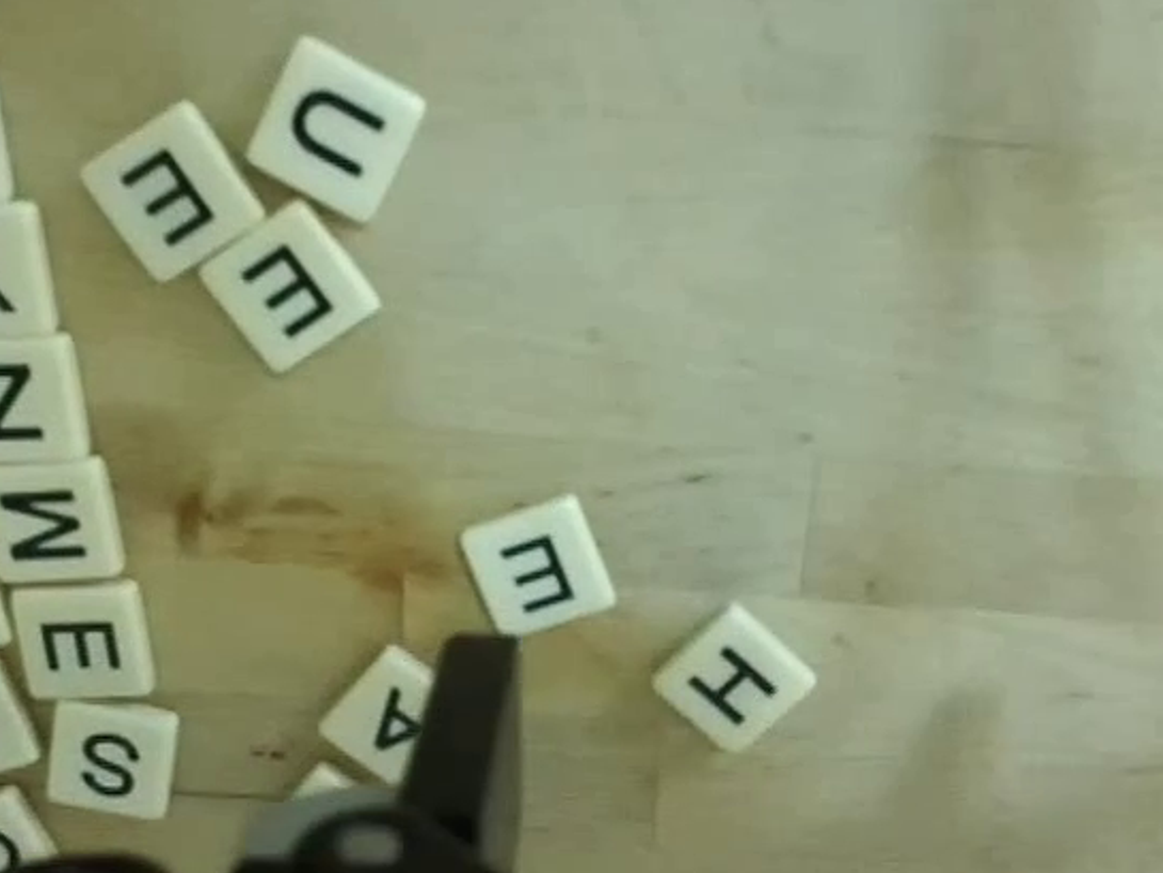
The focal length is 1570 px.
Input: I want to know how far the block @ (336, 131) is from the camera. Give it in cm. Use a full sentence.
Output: The distance from the camera to the block @ (336, 131) is 21.0 centimeters.
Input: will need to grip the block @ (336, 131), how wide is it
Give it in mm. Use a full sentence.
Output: The block @ (336, 131) measures 19 millimeters across.
